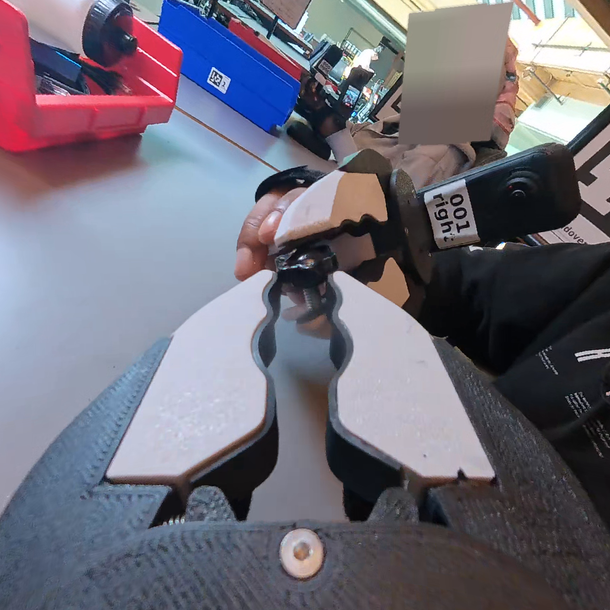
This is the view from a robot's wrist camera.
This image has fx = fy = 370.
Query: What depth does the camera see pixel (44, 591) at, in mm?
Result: 50 mm
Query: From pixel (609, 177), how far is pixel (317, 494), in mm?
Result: 722 mm
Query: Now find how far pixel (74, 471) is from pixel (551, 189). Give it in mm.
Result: 228 mm
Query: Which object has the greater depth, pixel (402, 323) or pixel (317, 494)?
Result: Pixel (317, 494)
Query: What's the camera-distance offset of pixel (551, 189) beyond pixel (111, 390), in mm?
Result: 110 mm
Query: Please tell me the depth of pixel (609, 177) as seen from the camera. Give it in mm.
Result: 619 mm
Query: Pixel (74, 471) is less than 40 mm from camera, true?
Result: No
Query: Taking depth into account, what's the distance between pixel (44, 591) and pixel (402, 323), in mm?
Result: 86 mm
